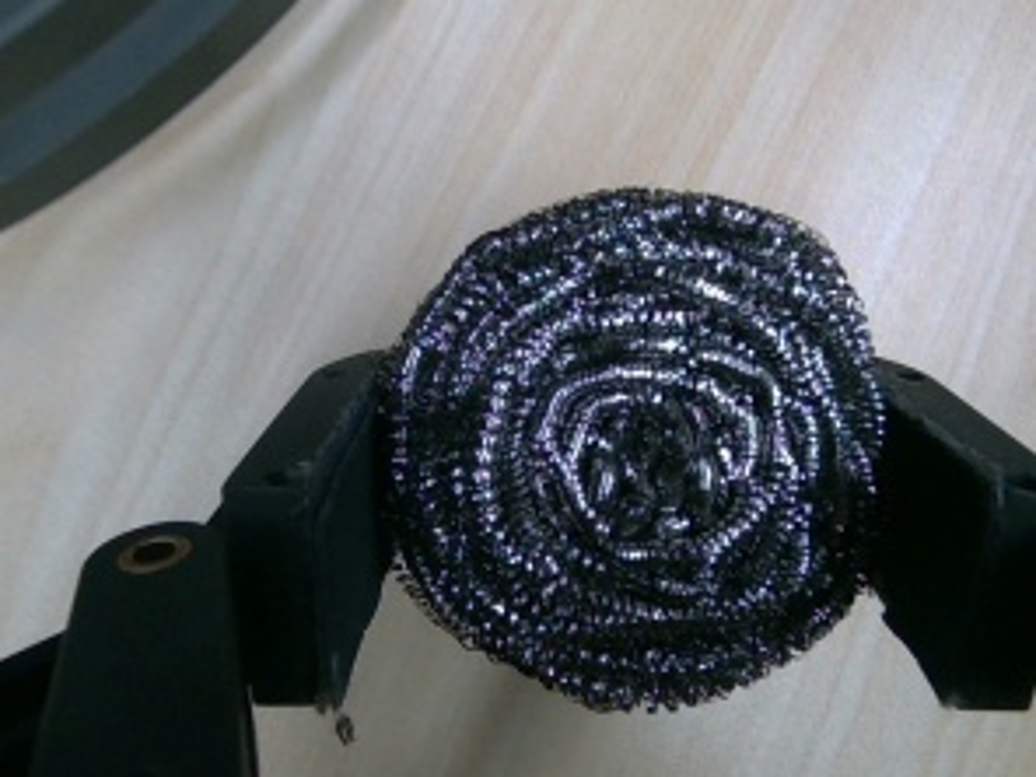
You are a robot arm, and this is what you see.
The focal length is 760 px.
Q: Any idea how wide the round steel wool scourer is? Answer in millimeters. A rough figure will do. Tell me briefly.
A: 54 millimeters
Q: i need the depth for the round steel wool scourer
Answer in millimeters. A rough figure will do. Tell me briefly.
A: 81 millimeters or so.
